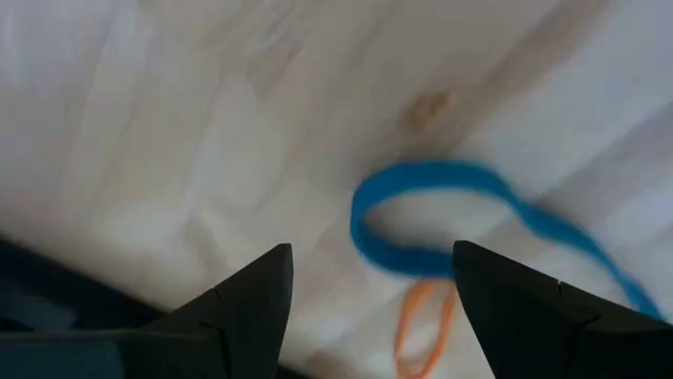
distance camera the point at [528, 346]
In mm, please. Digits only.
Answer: 71
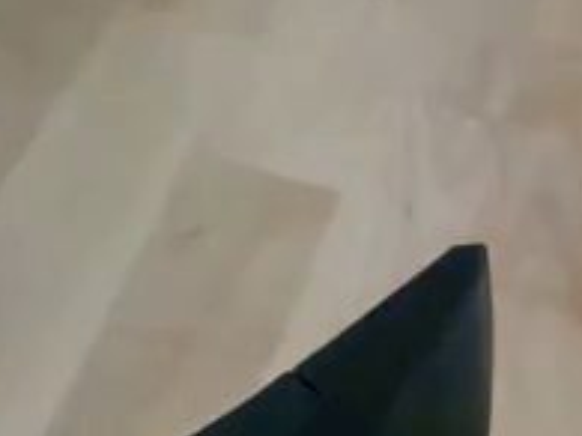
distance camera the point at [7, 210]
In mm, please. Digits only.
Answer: 316
